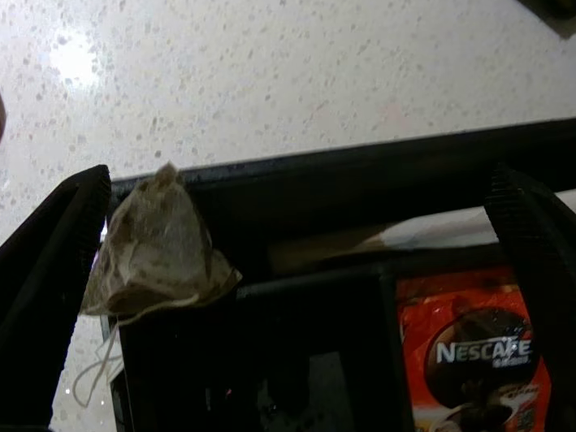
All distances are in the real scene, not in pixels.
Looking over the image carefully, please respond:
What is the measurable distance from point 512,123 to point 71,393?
25.8 centimetres

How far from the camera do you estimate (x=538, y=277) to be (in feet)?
0.328

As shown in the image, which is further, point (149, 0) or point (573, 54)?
point (573, 54)

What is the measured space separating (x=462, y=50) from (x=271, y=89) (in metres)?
0.113

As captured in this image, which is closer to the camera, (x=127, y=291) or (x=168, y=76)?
(x=127, y=291)

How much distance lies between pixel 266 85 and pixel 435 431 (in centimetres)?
17.9

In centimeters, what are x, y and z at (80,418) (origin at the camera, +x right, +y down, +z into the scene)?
(-8.8, 8.6, 21.8)

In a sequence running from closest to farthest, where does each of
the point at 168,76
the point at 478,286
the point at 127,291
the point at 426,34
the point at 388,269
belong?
the point at 127,291 < the point at 388,269 < the point at 478,286 < the point at 168,76 < the point at 426,34

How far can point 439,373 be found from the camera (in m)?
0.194

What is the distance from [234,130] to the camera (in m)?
0.263

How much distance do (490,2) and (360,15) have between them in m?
0.081

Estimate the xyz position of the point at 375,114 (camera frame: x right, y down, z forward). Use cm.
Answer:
(4.6, -5.3, 27.7)

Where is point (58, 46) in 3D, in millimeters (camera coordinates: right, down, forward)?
(-120, -89, 264)

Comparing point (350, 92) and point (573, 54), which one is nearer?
point (350, 92)

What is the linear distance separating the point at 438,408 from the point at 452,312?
0.035 m

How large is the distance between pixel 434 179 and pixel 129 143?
14.8 cm

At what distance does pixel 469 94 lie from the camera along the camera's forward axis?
0.290 meters

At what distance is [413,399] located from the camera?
19.2 centimetres

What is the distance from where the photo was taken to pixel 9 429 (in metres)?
0.061

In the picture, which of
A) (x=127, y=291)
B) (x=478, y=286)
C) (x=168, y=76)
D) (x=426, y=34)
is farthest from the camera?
(x=426, y=34)

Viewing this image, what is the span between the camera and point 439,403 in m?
0.193

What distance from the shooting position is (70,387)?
22.1 cm

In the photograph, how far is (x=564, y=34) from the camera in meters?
0.310
